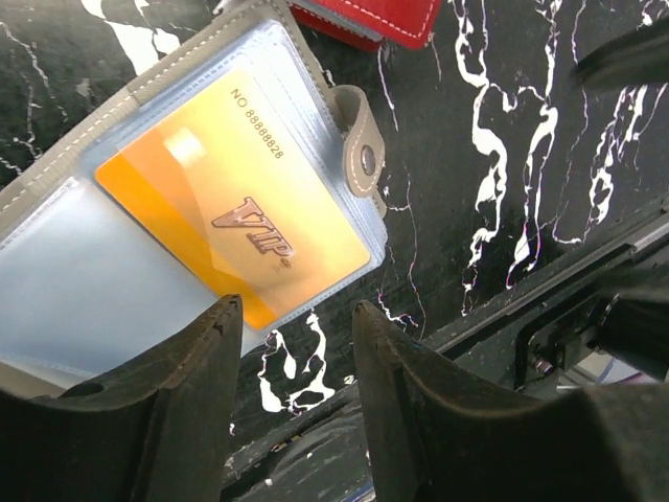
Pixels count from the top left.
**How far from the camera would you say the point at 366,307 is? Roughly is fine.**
about 0.13 m

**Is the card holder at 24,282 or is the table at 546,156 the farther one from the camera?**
the table

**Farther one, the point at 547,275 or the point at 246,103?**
the point at 547,275

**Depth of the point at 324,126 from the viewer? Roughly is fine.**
about 0.15 m

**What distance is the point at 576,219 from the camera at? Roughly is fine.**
about 0.31 m

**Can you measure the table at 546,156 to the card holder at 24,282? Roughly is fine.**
about 0.26 m

